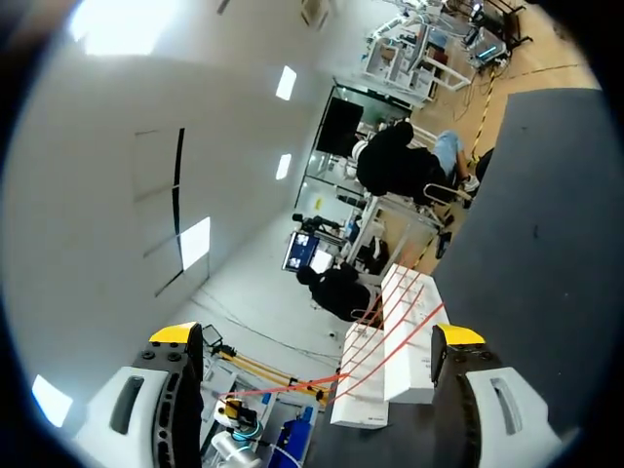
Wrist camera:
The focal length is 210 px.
Not the pixel distance, the real one: how far is the spot at (x=189, y=254) from the spot at (x=291, y=176), in cm? Roughly is fine. 371
Not the pixel distance, the real one: how far is the spot at (x=247, y=227) from the spot at (x=275, y=114), in cm? Roughly is fine. 229
Not the pixel distance, the real one: how far is the spot at (x=269, y=153) from the spot at (x=301, y=171), in cm? Roughly is fine. 183
